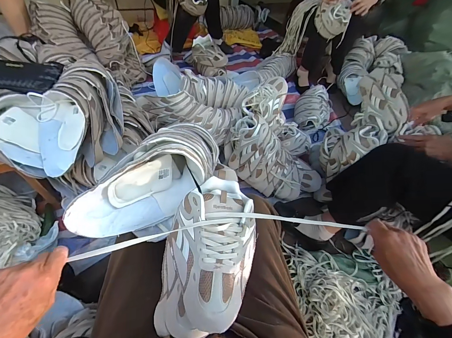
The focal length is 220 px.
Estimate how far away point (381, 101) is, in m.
0.780
